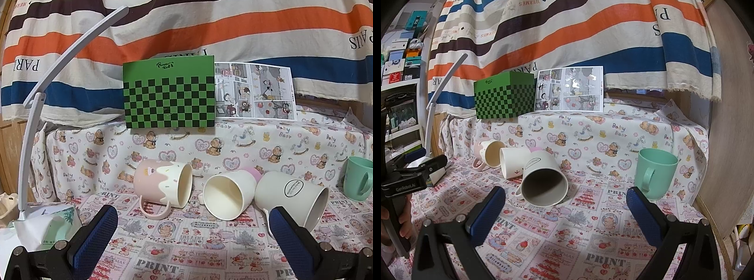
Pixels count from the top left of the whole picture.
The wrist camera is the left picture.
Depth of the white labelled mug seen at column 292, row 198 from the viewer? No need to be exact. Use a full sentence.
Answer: Along the camera's viewing axis, the white labelled mug seen at column 292, row 198 is 22 cm out.
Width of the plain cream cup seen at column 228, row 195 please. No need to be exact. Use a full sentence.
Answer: The span of the plain cream cup seen at column 228, row 195 from edge to edge is 9 cm.
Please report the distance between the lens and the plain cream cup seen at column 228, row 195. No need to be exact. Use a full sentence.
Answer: The distance from the camera to the plain cream cup seen at column 228, row 195 comes out to 31 cm.
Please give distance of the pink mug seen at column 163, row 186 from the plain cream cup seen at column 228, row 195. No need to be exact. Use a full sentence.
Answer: The Euclidean distance from the pink mug seen at column 163, row 186 to the plain cream cup seen at column 228, row 195 measures 11 cm.
